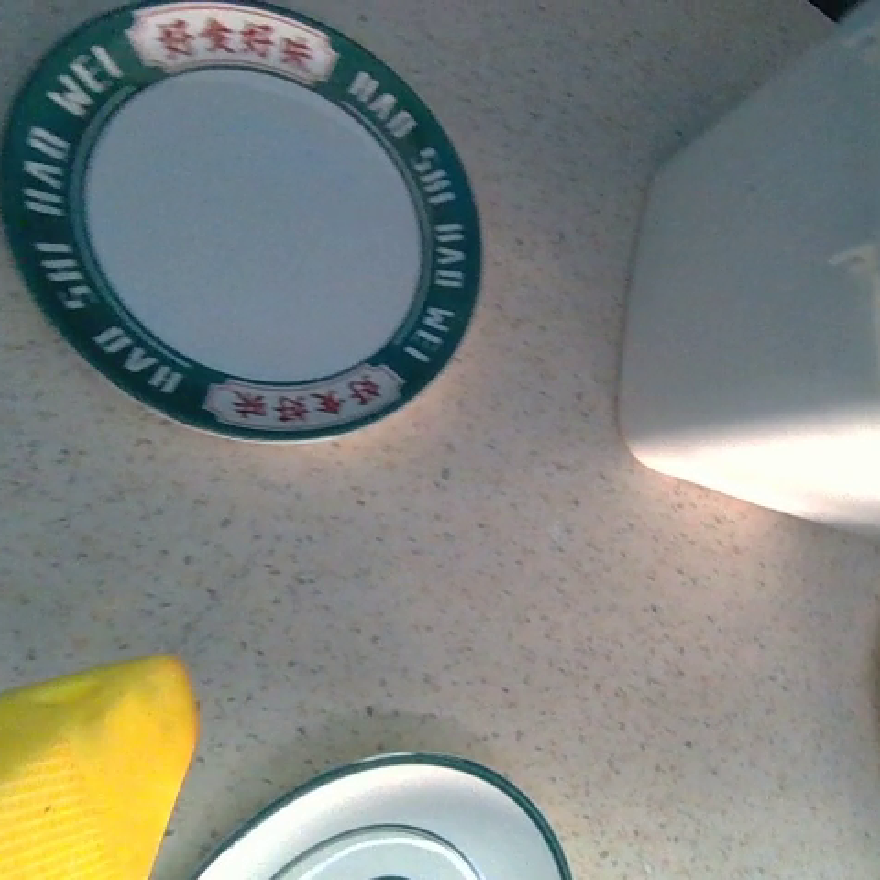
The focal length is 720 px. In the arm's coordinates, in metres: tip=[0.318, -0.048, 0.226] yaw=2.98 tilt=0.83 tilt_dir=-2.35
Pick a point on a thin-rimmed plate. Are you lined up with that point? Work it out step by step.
Thin-rimmed plate: at (384, 835)
Where the gripper would land if lowered straight down: (244, 609)
Error right in the image ≈ 0.057 m
Error up in the image ≈ -0.089 m
Image right, in the arm's axes = (cos(yaw), sin(yaw)) = (cos(2.98), sin(2.98)) = (-0.987, 0.161)
Image up, in the arm's axes = (-sin(yaw), cos(yaw)) = (-0.161, -0.987)
Move = error right × image right + error up × image up = 0.057 × (-0.987, 0.161) + (-0.089) × (-0.161, -0.987) = (-0.042, 0.097) m
Target = tip + move = (0.318, -0.048) + (-0.042, 0.097) = (0.276, 0.049) m
Length of the move = √((-0.042)² + 0.097²) = 0.106 m
Lined up (within 0.02 m)? 0.106 ≥ 0.02, so no
